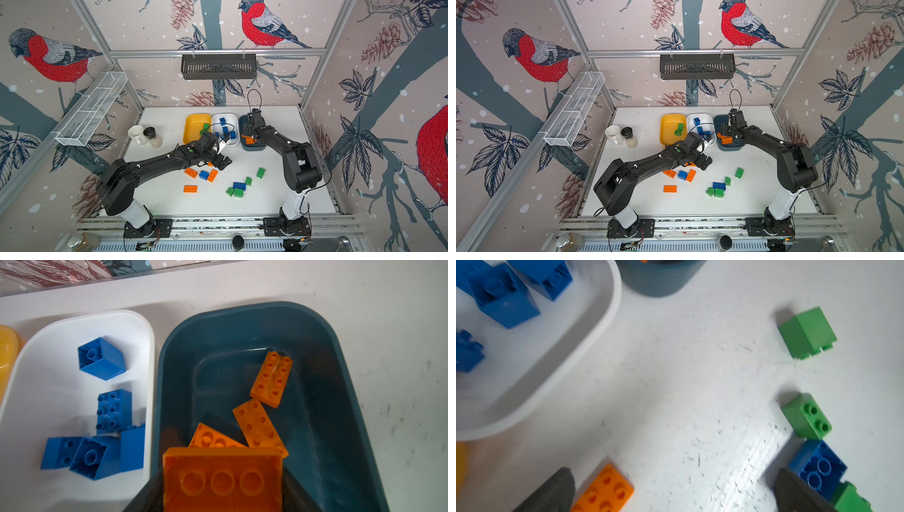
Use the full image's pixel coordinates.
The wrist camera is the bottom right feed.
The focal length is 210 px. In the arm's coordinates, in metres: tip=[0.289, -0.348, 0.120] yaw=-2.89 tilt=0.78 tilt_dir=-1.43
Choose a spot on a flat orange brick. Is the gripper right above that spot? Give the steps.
Flat orange brick: pixel (598, 505)
Where the gripper would land: (657, 452)
Offset right in the image ~ -0.048 m
Offset up in the image ~ -0.035 m
Image right, in the arm's axes = (cos(yaw), sin(yaw)) = (cos(-2.89), sin(-2.89)) = (-0.969, -0.249)
Image up, in the arm's axes = (-sin(yaw), cos(yaw)) = (0.249, -0.969)
Move = offset right * image right + offset up * image up = -0.048 * (-0.969, -0.249) + (-0.035) * (0.249, -0.969) = (0.038, 0.046) m
Goal = tip + move = (0.289, -0.348) + (0.038, 0.046) = (0.327, -0.302) m
Distance to move = sqrt(0.038**2 + 0.046**2) = 0.060 m
Lined up (within 0.02 m)? 0.060 >= 0.02, so no
